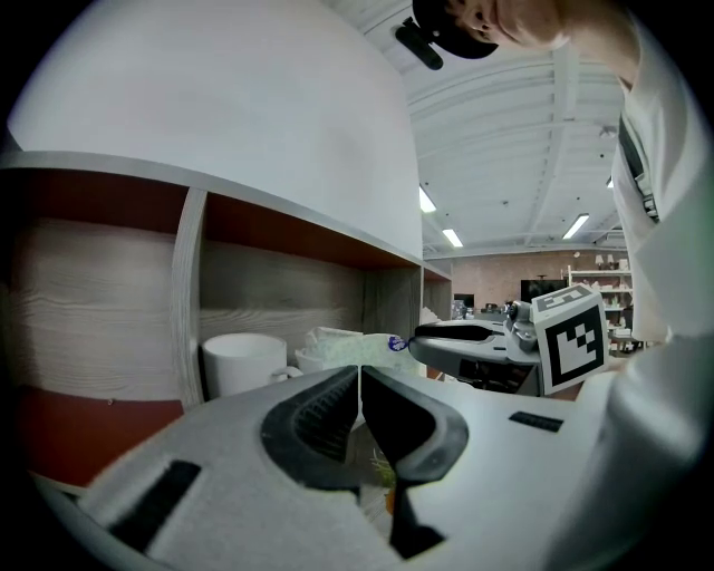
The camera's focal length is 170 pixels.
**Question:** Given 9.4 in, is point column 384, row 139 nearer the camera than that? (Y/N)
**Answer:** N

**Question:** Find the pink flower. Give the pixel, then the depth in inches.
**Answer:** I can't spot any pink flower.

